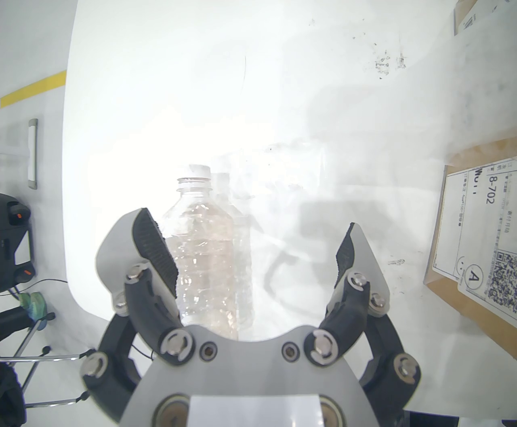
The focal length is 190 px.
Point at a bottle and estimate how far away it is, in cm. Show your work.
Pixel: (221, 180)
Opposite edges: (225, 173), (252, 322)
Apparent size = sqrt((252 - 225)^2 + (322 - 173)^2) = 151 px
True size: about 16.1 cm
Distance from the camera = focal length * true size / apparent size = 190 * 16.1 / 151 = 20.3 cm
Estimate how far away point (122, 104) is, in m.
0.227
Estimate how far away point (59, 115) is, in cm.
113.1
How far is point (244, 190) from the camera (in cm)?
19.5
